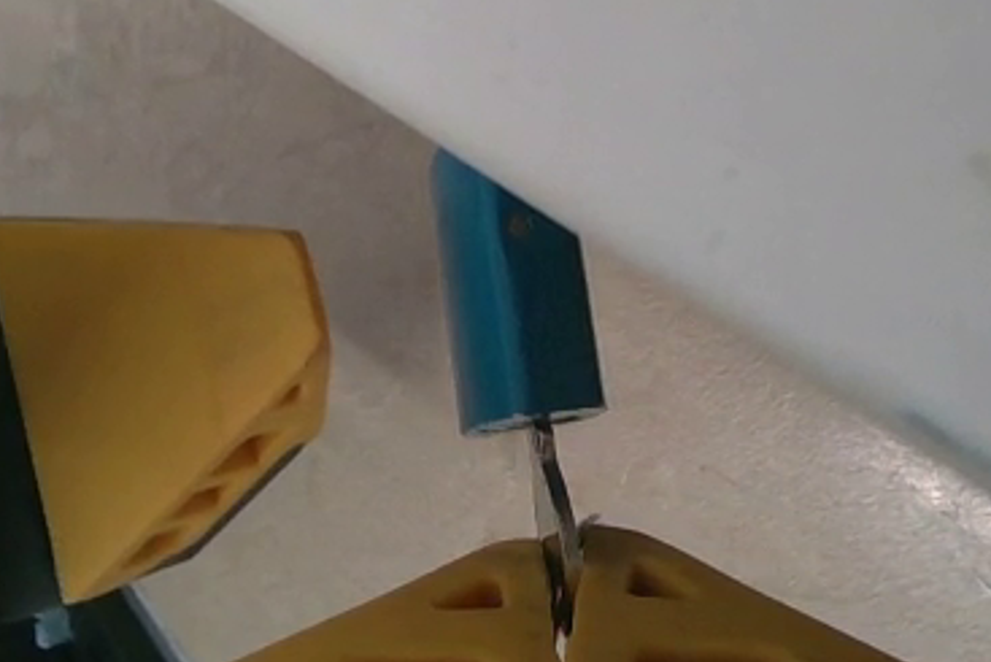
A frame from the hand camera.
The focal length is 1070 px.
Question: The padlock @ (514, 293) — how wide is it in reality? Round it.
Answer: approx. 0.01 meters

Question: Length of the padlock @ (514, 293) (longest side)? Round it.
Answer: approx. 0.02 meters

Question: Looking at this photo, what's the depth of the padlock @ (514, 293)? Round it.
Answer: approx. 0.08 meters

